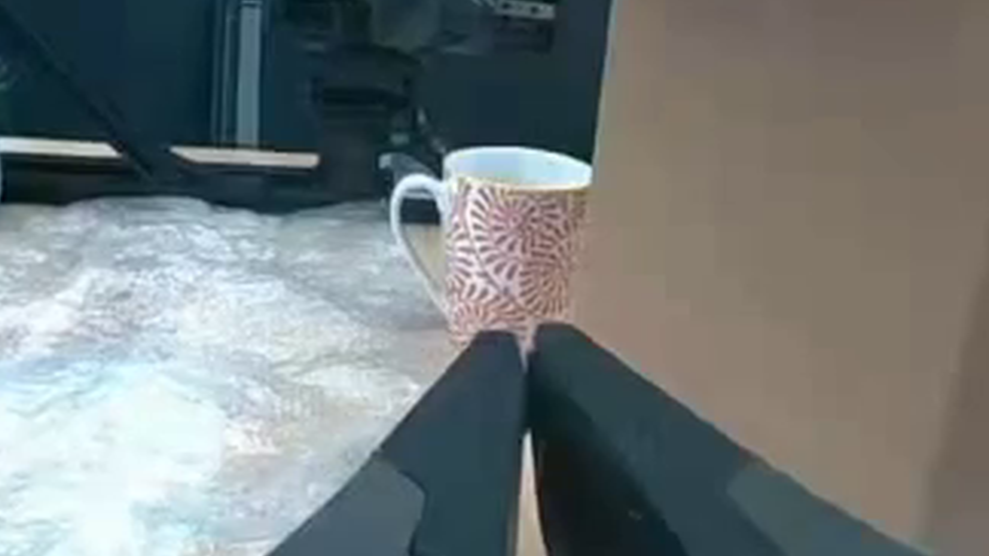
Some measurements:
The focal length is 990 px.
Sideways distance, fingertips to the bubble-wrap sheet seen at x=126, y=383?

left: 164mm

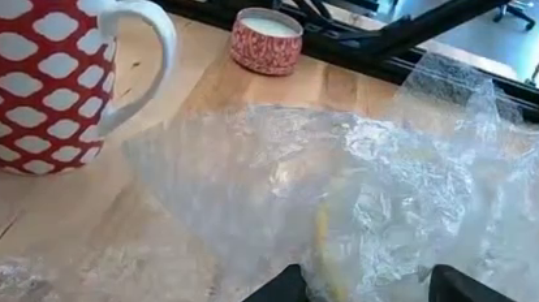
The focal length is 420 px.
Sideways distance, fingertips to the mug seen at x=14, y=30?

left: 133mm

